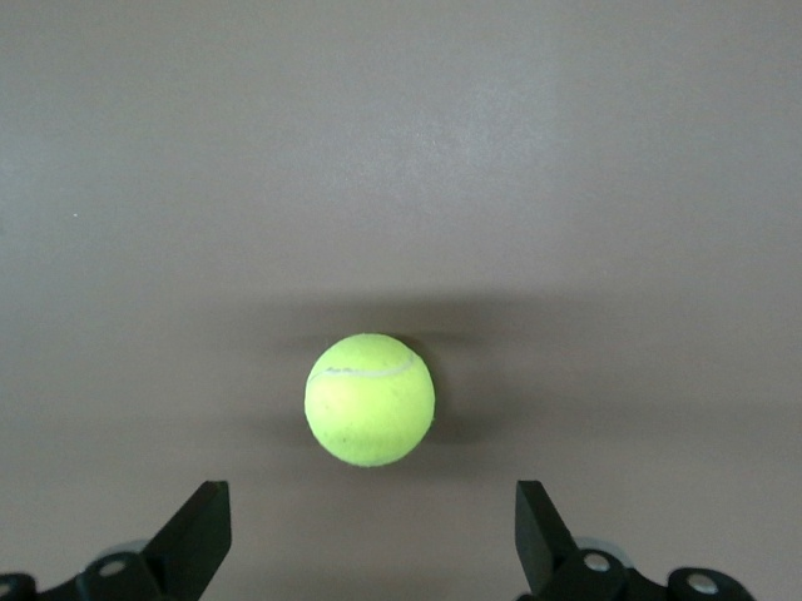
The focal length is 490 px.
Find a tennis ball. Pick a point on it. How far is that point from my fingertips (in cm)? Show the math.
Where the fingertips would meet: pixel (374, 489), depth ≈ 16.4 cm
Tennis ball: pixel (371, 397), depth ≈ 24.0 cm
Forward = object depth - fingertip depth = 24.0 - 16.4 = 7.6 cm
Right of the fingertips ≈ -0.6 cm
Down from the fingertips ≈ -1.7 cm
Total distance = √(forward² + right² + down²) = √(7.6² + (-0.6)² + (-1.7)²) = 7.8 cm
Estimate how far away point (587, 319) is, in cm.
26.5
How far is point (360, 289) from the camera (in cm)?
27.0
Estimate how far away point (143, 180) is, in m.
0.267
